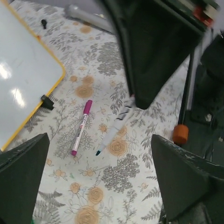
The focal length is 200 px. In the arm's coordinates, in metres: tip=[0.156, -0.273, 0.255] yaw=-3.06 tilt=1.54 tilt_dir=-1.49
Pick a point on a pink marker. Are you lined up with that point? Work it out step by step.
Pink marker: pixel (81, 127)
Spot straight below the gripper: (103, 213)
Gap right in the image ≈ -0.045 m
Gap up in the image ≈ 0.168 m
Image right, in the arm's axes = (cos(yaw), sin(yaw)) = (cos(-3.06), sin(-3.06)) = (-0.997, -0.082)
Image up, in the arm's axes = (-sin(yaw), cos(yaw)) = (0.082, -0.997)
Move = gap right × image right + gap up × image up = -0.045 × (-0.997, -0.082) + 0.168 × (0.082, -0.997) = (0.059, -0.164) m
Goal = tip + move = (0.156, -0.273) + (0.059, -0.164) = (0.215, -0.437) m
Length of the move = √(0.059² + (-0.164)²) = 0.174 m
Lined up (within 0.02 m)? 0.174 ≥ 0.02, so no
